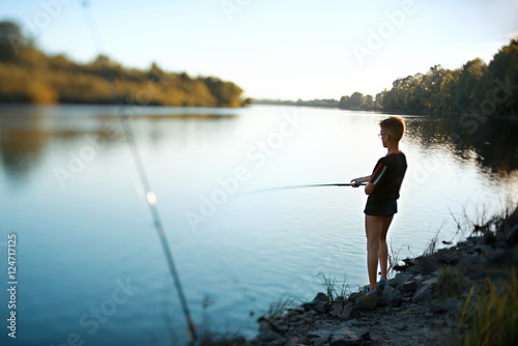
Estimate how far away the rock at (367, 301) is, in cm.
312.0
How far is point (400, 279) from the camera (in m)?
3.734
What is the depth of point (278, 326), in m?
3.135
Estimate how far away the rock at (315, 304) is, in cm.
349.0
